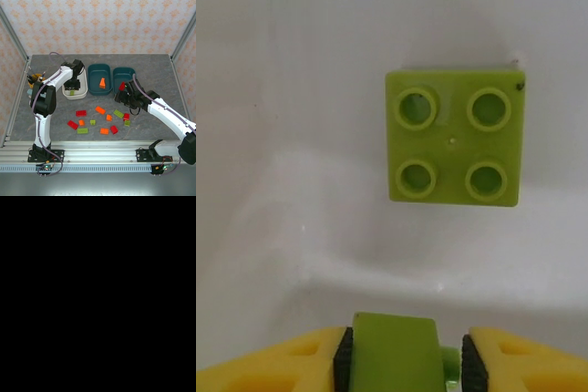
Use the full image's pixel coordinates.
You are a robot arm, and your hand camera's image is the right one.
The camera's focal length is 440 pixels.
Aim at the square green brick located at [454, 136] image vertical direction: up
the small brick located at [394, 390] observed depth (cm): 9
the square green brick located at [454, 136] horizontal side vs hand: right
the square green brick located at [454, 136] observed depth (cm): 10
